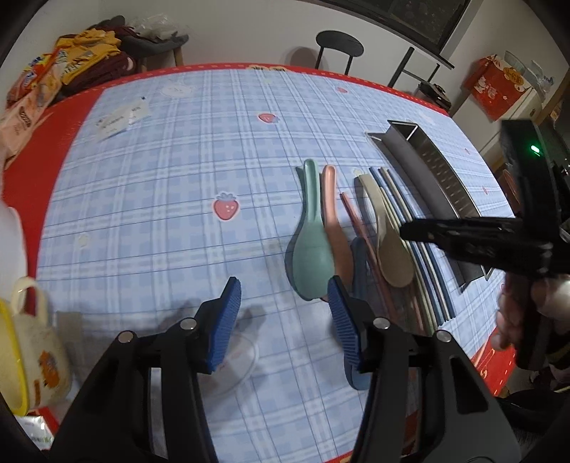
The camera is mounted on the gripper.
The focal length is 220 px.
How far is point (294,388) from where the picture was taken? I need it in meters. 0.145 m
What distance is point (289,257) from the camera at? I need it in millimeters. 197 mm
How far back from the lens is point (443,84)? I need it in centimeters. 119.6 cm
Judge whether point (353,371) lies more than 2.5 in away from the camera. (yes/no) yes
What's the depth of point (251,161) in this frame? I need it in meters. 0.239 m
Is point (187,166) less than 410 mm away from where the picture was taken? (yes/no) yes
